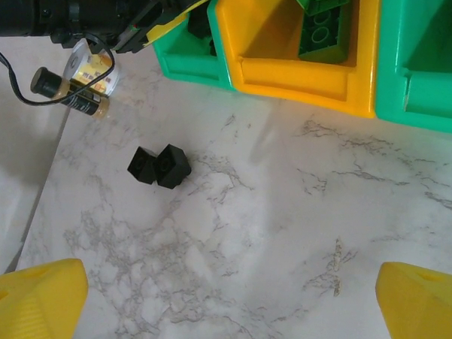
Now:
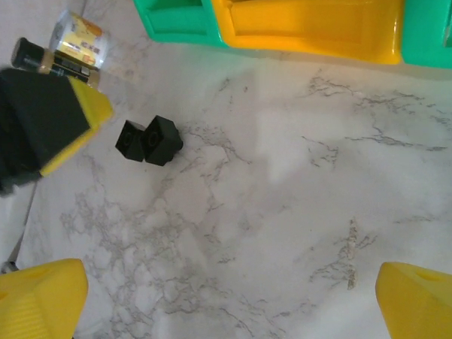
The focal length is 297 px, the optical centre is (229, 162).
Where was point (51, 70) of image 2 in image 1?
[66, 96]
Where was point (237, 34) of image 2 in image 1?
[245, 82]
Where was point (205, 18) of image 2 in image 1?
[218, 67]
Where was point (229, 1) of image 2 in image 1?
[240, 56]
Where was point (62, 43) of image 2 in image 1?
[77, 72]
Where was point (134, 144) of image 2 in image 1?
[146, 168]
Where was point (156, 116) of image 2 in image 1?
[168, 145]
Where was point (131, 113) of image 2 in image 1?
[141, 139]
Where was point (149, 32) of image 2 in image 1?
[164, 71]
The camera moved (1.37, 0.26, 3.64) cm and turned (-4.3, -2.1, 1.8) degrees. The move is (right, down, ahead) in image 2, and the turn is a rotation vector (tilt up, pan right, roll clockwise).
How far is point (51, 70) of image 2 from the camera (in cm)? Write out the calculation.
In image 1: (66, 96)
Lens distortion: small
With the camera's turn undone = (66, 96) rotated by (4.3, 2.1, -1.8) degrees = (75, 79)
Disparity in x = 75 - 51 = 24 px
Pixels from centre = 75 - 229 = -154 px
Depth = (focal length * move right - pixels from centre * move ahead) / disparity = (297 * 1.37 - (-154) * 3.64) / 24 = (406.89 - (-560.56)) / 24 = 967.45 / 24 = 40.3 cm
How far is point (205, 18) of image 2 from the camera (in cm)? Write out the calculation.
In image 1: (218, 67)
Lens distortion: small
With the camera's turn undone = (218, 67) rotated by (4.3, 2.1, -1.8) degrees = (225, 42)
Disparity in y = 42 - 18 = 24 px
Pixels from centre = 42 - 162 = -120 px
Depth = (focal length * move down - pixels from centre * move ahead) / disparity = (297 * 0.26 - (-120) * 3.64) / 24 = (77.22 - (-436.8)) / 24 = 514.02 / 24 = 21.4 cm
